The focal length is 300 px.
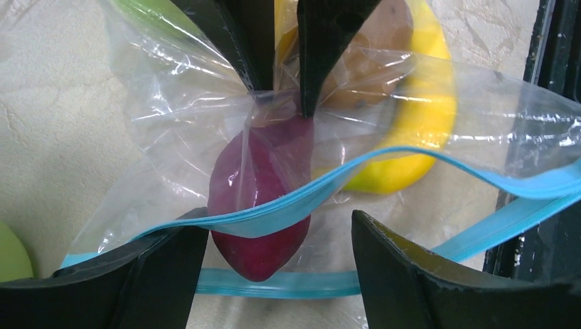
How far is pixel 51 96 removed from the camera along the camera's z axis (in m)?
0.20

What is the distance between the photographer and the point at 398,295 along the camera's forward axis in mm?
84

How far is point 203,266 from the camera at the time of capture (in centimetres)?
16.7

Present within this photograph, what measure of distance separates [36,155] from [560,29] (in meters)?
0.39

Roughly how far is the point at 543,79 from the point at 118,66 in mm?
312

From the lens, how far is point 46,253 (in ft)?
0.55

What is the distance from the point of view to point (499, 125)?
204 millimetres

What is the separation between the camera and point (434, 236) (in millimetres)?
182

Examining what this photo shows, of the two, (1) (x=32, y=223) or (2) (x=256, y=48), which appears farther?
(1) (x=32, y=223)

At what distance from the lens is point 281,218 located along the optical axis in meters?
0.10

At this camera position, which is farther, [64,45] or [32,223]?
[64,45]

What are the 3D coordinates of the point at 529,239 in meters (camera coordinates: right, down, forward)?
(0.146, 0.046, 0.181)

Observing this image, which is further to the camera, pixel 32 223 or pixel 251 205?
pixel 32 223

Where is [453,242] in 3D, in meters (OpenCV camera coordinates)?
(0.094, 0.045, 0.173)

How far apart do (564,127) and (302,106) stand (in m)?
0.20

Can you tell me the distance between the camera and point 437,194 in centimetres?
19.0

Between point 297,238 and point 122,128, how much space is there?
14.5 centimetres
